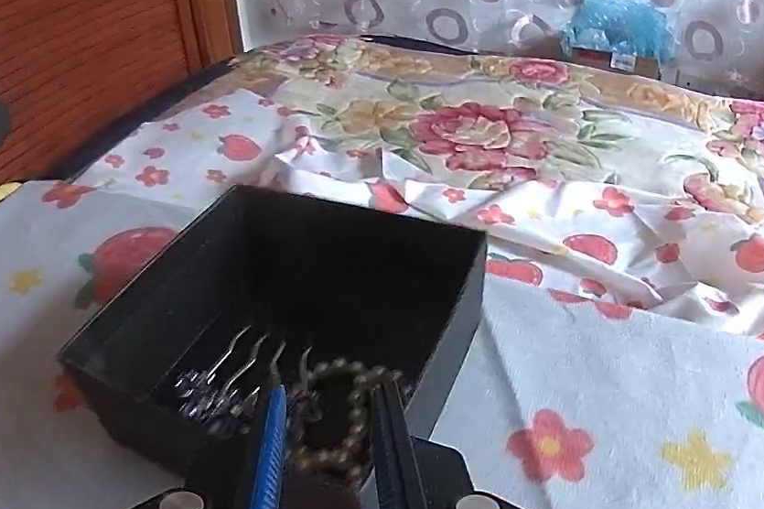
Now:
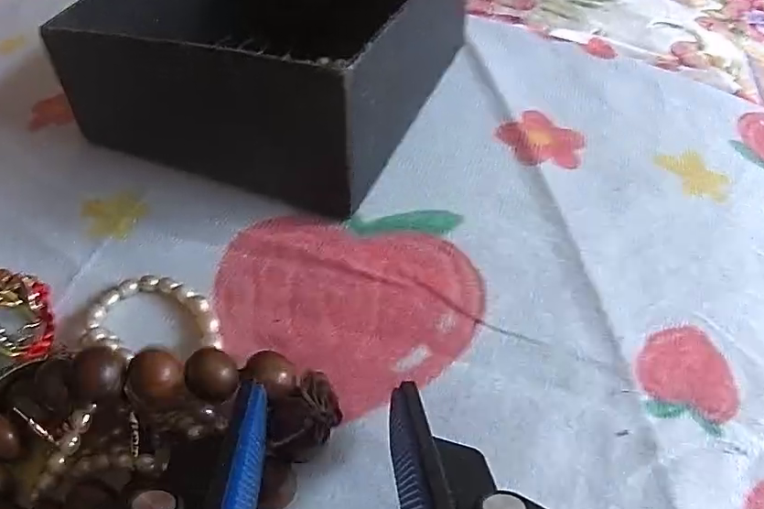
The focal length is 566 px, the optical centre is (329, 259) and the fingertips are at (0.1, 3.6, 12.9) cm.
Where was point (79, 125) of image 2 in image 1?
[102, 423]
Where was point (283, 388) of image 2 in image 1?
out of view
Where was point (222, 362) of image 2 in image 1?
out of view
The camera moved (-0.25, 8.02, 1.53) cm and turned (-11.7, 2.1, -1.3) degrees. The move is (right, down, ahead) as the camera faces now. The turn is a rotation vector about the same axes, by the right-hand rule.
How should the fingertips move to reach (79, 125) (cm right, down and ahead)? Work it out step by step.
In image 1: (102, 423)
Lens distortion: too large to triangulate
Estimated depth ≈ 21.5 cm
Right of the camera ≈ -10.4 cm
Down from the camera ≈ -5.6 cm
From the fingertips = (right, down, depth) − fingertips = (-10.4, -5.6, 21.5) − (0.1, 3.6, 12.9) = (-10.5, -9.2, 8.6) cm
Would closing now pinch that exact spot? no
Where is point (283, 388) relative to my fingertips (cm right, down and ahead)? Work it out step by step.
In image 1: out of view, so can't triangulate
Estimated depth ≈ 13.0 cm
Right of the camera = (x − centre x) × depth ÷ focal length = (283 − 329) × 13.0 ÷ 566 = -1.1 cm
Down from the camera = (y − centre y) × depth ÷ focal length = (388 − 259) × 13.0 ÷ 566 = 3.0 cm
From the fingertips = (right, down, depth) − fingertips = (-1.1, 3.0, 13.0) − (0.1, 3.6, 12.9) = (-1.2, -0.6, 0.1) cm
Would closing now pinch that exact spot? yes
